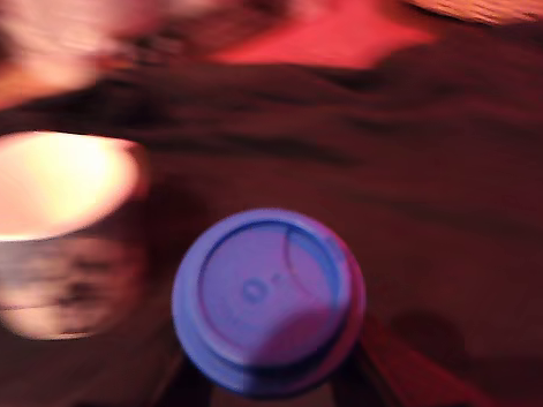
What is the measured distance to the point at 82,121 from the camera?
384 mm

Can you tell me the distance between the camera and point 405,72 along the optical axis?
42.3 centimetres

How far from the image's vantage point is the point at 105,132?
387 millimetres

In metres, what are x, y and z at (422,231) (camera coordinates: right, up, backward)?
(0.094, -0.017, -0.331)

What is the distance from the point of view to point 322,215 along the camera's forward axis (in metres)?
0.343

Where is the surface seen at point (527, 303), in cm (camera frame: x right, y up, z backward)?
(13.7, -5.4, -29.0)

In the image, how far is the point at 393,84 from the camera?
42.4cm

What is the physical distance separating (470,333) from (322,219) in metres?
0.109

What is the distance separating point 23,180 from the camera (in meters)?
0.278

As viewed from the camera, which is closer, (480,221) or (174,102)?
(480,221)

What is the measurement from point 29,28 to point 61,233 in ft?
1.081

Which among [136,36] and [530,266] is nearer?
[530,266]

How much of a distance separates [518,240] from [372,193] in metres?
0.091

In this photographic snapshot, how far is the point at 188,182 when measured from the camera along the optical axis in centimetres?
36.6

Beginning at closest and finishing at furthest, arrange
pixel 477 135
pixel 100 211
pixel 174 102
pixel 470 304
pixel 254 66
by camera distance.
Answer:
pixel 100 211
pixel 470 304
pixel 477 135
pixel 174 102
pixel 254 66

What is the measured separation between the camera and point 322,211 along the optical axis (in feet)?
1.134

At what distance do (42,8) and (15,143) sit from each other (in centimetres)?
22.5
